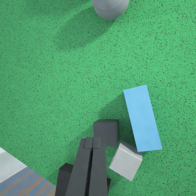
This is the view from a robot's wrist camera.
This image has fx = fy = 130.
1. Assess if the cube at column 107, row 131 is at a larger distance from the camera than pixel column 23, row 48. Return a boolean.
false
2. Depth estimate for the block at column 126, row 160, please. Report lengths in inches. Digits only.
7.5
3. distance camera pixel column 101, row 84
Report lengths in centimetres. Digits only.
23.7
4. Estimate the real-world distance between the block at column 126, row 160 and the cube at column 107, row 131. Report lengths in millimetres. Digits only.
48
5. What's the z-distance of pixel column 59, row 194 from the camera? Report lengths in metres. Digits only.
0.234
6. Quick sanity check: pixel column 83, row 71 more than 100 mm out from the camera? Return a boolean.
true
